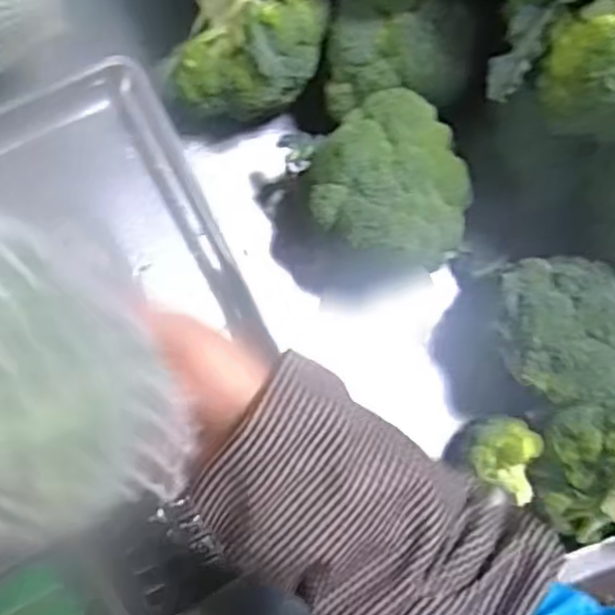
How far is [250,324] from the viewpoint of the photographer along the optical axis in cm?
44.5

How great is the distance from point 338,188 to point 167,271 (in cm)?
13.5

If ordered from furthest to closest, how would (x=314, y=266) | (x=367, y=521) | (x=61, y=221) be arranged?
(x=314, y=266)
(x=61, y=221)
(x=367, y=521)

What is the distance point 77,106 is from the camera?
44.4 centimetres

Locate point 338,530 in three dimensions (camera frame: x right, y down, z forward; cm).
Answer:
(1.5, 11.3, 35.4)

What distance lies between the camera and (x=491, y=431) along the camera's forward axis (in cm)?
54.9

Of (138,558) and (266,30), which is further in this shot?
(266,30)

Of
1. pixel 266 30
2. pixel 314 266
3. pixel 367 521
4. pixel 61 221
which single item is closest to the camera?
pixel 367 521

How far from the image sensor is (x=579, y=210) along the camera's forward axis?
558 mm

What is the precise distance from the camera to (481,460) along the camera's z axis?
54.2 cm

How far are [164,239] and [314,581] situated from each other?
22.4 centimetres

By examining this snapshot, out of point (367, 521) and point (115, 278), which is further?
point (115, 278)

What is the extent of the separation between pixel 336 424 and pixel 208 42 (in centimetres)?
30.7

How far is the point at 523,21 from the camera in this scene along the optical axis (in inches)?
18.90

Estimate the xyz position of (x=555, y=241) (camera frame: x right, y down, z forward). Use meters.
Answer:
(0.176, -0.043, 0.572)

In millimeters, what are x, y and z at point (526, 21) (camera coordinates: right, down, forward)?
(123, -164, 478)

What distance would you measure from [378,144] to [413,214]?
52 millimetres

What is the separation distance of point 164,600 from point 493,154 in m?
0.408

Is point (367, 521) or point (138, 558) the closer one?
point (367, 521)

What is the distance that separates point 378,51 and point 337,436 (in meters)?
0.292

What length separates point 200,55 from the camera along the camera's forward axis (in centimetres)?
52.9

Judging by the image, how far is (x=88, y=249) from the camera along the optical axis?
433 mm

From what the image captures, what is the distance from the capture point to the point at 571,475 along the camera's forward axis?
54.2 centimetres
